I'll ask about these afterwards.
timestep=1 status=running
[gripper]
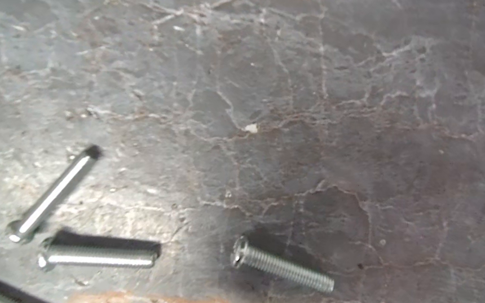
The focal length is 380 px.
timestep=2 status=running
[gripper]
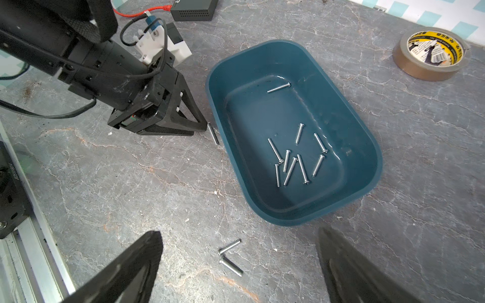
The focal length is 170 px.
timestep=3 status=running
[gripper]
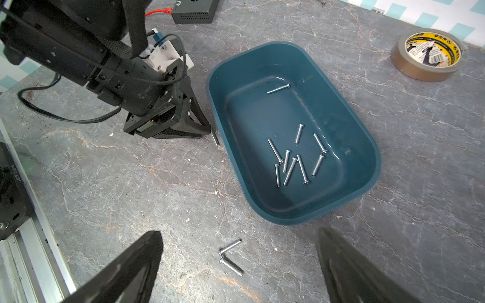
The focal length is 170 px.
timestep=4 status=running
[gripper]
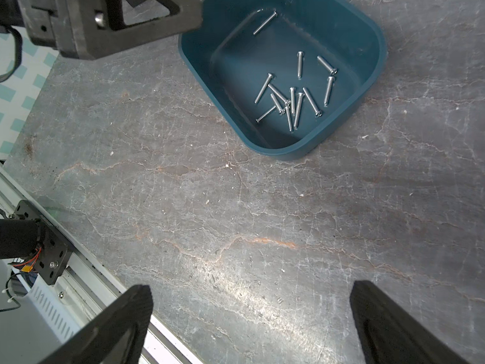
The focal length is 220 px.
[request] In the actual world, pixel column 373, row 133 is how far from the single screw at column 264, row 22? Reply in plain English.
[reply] Straight-line distance, pixel column 373, row 133 to the single screw at column 264, row 22: 9 inches.
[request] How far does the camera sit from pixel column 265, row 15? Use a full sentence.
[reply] The distance from the camera to pixel column 265, row 15 is 13 inches.
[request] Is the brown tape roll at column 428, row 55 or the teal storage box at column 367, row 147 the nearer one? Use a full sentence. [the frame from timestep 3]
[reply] Of the two, the brown tape roll at column 428, row 55 and the teal storage box at column 367, row 147, the one nearest the camera is the teal storage box.
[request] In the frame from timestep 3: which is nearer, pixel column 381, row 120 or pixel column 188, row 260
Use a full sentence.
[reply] From the camera's viewpoint, the closer of pixel column 381, row 120 and pixel column 188, row 260 is pixel column 188, row 260.
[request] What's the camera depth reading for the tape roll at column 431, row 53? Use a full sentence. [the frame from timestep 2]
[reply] From the look of it, the tape roll at column 431, row 53 is 12 inches from the camera.
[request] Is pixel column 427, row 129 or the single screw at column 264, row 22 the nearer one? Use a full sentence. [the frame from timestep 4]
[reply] From the camera's viewpoint, the closer of pixel column 427, row 129 and the single screw at column 264, row 22 is pixel column 427, row 129.
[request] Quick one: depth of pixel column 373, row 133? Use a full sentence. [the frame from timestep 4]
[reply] The range from the camera to pixel column 373, row 133 is 9 inches.
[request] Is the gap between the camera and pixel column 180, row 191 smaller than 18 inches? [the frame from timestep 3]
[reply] yes
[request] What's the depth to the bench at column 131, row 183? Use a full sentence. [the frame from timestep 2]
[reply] From the look of it, the bench at column 131, row 183 is 11 inches from the camera.
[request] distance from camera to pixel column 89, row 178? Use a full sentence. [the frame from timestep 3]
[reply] Pixel column 89, row 178 lies at roughly 12 inches from the camera.
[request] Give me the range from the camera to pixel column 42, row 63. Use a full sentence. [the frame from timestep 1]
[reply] The depth of pixel column 42, row 63 is 5 inches.
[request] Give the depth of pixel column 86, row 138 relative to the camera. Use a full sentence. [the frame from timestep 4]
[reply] The distance from the camera to pixel column 86, row 138 is 17 inches.
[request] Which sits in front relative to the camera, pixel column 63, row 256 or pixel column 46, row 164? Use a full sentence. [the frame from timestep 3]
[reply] Of pixel column 63, row 256 and pixel column 46, row 164, the camera is closer to pixel column 63, row 256.
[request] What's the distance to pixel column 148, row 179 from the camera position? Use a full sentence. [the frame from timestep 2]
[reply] Pixel column 148, row 179 appears at a camera distance of 11 inches.
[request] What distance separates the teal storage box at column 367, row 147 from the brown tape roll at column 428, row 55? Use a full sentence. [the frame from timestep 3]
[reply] As the crow flies, the teal storage box at column 367, row 147 to the brown tape roll at column 428, row 55 is 10 inches.
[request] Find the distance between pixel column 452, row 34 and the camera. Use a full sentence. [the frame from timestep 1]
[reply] Pixel column 452, row 34 lies at roughly 4 inches from the camera.
